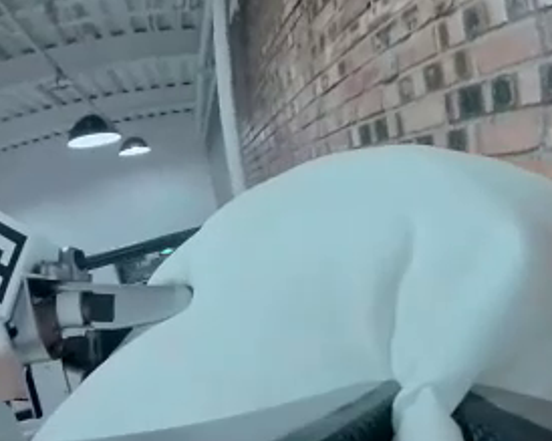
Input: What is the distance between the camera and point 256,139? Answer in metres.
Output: Point 256,139 sits about 1.863 metres away.
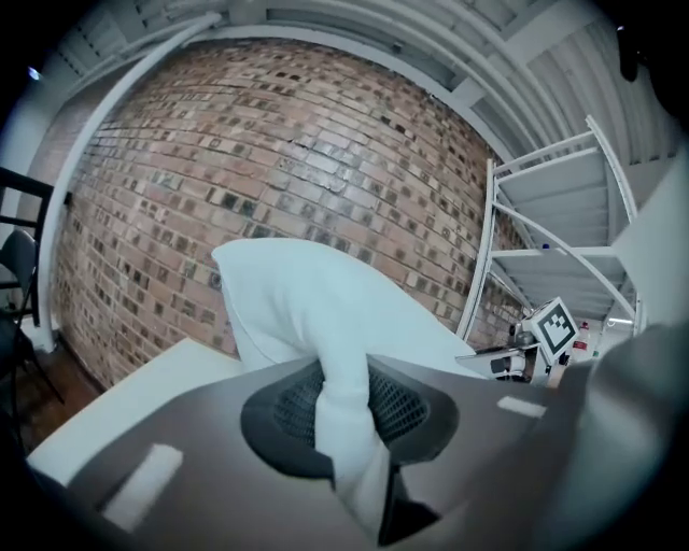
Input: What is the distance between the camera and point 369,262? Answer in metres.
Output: Point 369,262 sits about 0.526 metres away.
